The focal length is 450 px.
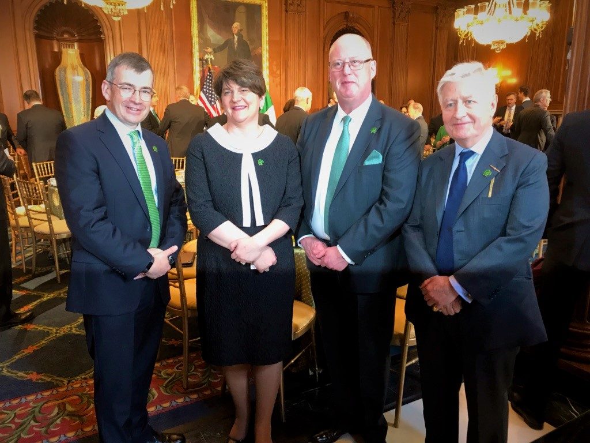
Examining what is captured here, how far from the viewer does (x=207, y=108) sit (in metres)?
7.94

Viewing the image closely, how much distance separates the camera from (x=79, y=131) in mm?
1647

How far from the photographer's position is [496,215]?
1.53 metres

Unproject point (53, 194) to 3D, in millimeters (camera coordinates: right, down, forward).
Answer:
(-2546, -282, 4695)

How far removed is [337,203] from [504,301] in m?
0.71

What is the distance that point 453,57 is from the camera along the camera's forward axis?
12.3 meters

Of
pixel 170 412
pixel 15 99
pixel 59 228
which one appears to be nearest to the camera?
pixel 170 412

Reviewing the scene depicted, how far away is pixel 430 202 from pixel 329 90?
9939mm

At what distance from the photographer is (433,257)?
5.47ft

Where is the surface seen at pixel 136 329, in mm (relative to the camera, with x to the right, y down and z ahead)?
(-657, 447, 1844)

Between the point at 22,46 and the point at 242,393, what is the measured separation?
8.57m

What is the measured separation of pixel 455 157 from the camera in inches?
65.4

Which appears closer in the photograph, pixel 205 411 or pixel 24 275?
pixel 205 411

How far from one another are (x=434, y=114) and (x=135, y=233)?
39.7 ft

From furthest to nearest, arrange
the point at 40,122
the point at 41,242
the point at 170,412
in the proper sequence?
the point at 40,122, the point at 41,242, the point at 170,412

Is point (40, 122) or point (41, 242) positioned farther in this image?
point (40, 122)

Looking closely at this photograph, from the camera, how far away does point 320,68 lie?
422 inches

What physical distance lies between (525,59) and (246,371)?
37.7ft

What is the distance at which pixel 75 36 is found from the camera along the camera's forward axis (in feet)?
29.5

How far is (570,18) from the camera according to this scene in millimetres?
9617

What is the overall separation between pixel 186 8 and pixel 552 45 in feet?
26.8

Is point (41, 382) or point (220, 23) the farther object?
point (220, 23)

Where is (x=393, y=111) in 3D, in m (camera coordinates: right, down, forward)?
(0.41, -0.46, 1.86)
